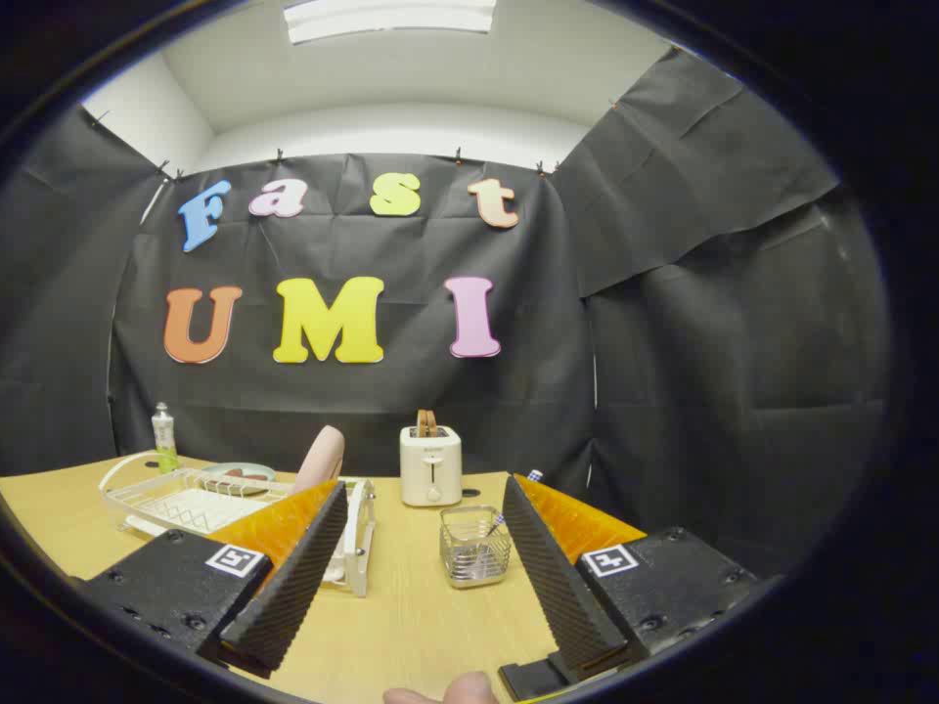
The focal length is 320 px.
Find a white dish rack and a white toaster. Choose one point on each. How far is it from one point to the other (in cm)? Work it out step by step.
White dish rack: at (186, 503), depth ≈ 39.9 cm
White toaster: at (430, 465), depth ≈ 58.7 cm
Gap in the image plane ≈ 47.7 cm
Depth gap = 58.7 − 39.9 = 18.8 cm
Straight-line distance = √(gap in the image plane² + depth gap²) = √(47.7² + 18.8²) = 51.3 cm
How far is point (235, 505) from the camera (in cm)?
44.9
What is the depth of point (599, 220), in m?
0.88
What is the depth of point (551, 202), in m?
1.10
